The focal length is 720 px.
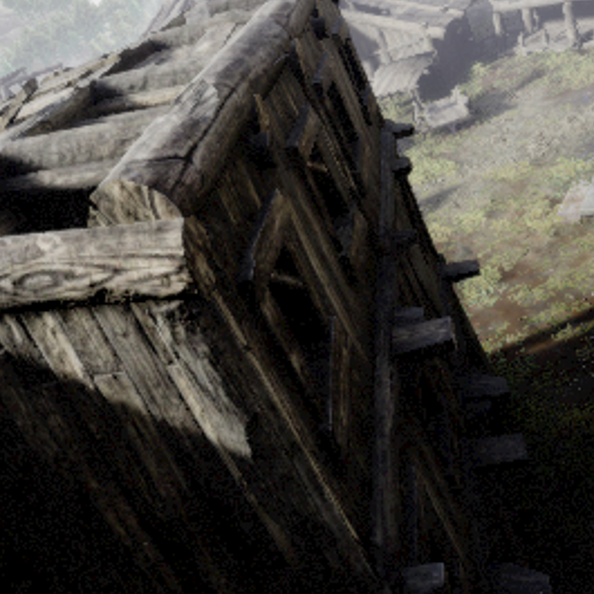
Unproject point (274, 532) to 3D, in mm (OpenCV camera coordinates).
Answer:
(-162, 1370, 4305)

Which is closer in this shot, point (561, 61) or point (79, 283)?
point (79, 283)

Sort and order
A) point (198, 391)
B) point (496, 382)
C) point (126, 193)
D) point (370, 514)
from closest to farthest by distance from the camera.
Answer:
point (126, 193) < point (198, 391) < point (370, 514) < point (496, 382)

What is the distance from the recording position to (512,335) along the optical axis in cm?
1822

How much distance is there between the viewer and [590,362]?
16299 mm

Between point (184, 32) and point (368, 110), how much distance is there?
9.40ft

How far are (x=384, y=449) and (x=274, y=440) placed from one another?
6.03 ft

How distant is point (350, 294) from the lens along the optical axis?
21.8ft

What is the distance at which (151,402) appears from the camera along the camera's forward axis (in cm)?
397

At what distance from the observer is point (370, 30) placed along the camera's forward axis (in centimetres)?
3772

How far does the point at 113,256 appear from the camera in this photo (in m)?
3.54

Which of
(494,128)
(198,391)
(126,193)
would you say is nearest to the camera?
(126,193)

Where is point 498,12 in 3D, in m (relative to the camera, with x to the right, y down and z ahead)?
(9.79, -14.26, 37.03)

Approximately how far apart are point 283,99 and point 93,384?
3780 millimetres

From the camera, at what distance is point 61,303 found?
372 cm

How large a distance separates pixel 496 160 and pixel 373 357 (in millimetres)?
22044

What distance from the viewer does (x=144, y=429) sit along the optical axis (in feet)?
13.3

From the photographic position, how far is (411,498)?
6.11 meters

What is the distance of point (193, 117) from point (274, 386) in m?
1.80

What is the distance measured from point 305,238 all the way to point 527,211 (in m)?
18.6

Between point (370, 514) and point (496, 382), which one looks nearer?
point (370, 514)

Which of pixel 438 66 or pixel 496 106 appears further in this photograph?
pixel 438 66

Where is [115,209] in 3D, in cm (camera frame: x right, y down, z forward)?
(-95, -45, 361)
